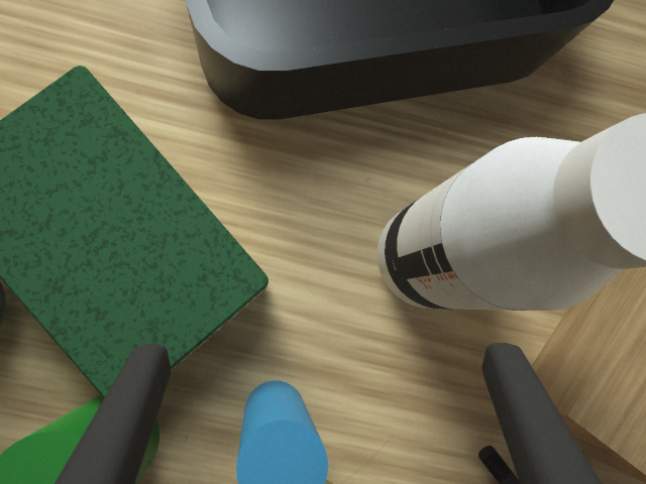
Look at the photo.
(1) Can you tell how far the block seen at (603, 372) is from the camera? Reply in plain English.
Solution: Estimated at 20.1 centimetres.
(2) how far between the bottle seen at (525, 226) and the bolt seen at (497, 466)
Reply in plain English.
Solution: 14.4 centimetres or so.
(3) how far apart the sponge seen at (110, 234) and the cylinder seen at (280, 439)
Reply in plain English.
Solution: They're about 9.8 centimetres apart.
(4) the depth at the cylinder seen at (280, 439)? Reply in plain English.
Solution: The depth is 14.9 centimetres.
(5) If I'm looking through this camera, how far away is the bottle seen at (525, 226)? Reply in plain English.
Solution: 12.3 centimetres or so.
(6) Depth reading at the bolt seen at (497, 466)? Reply in plain English.
Solution: Looks like 22.4 centimetres.
(7) Compared with the sponge seen at (110, 234), is the point at (261, 142) closer to the camera? Answer yes or no.
Solution: No
(8) Please report the distance between the lens and the point at (246, 63). Reply in plain English.
Solution: The camera is 19.0 centimetres from the point at (246, 63).
